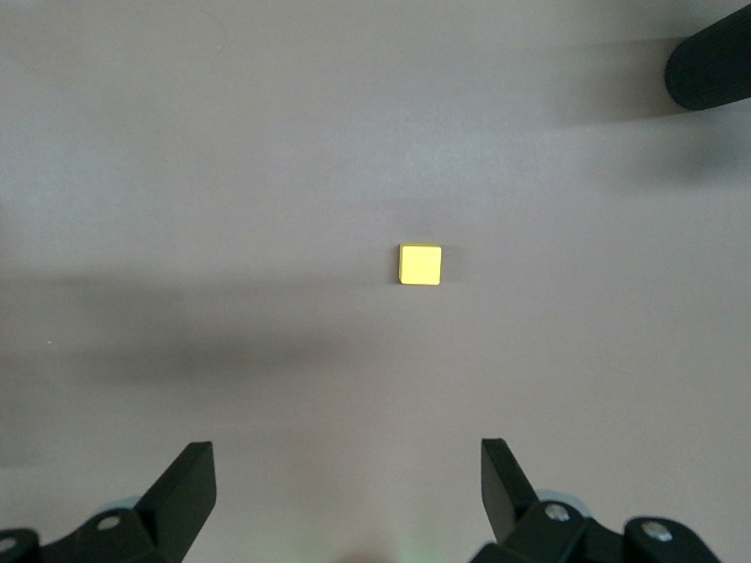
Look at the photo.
[INFO] the yellow block grasp width: 5.3 centimetres
[INFO] range the black ribbed cylinder seen at [708, 73] to the yellow block seen at [418, 258]: 40.4 centimetres
